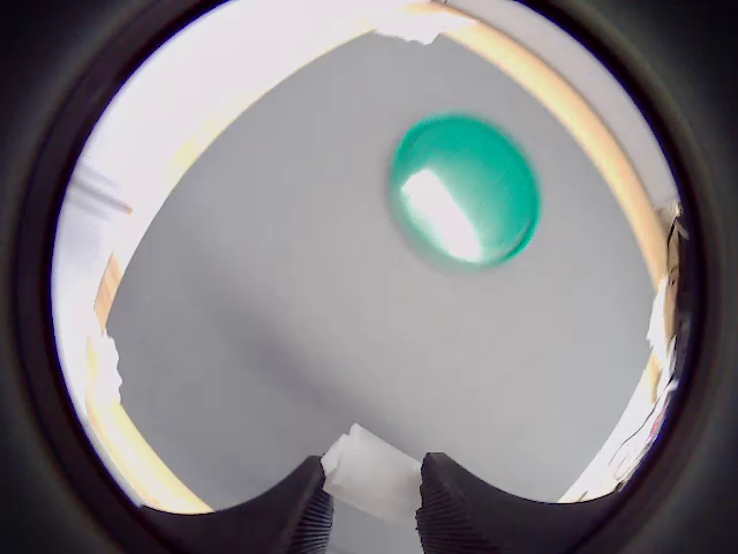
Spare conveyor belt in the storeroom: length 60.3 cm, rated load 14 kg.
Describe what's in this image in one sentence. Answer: A round-framed wrist camera view shows a dark two-finger gripper with a small white item between its fingers, over a grey surface with a shiny green round object on it.
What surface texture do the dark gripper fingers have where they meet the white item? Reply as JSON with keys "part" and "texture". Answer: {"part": "gripper fingers", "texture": "ridged"}
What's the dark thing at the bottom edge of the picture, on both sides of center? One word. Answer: Gripper
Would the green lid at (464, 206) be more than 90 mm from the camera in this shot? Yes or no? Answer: Yes
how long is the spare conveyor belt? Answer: The spare conveyor belt is 60.3 cm long.
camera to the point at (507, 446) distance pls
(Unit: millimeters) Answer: 155
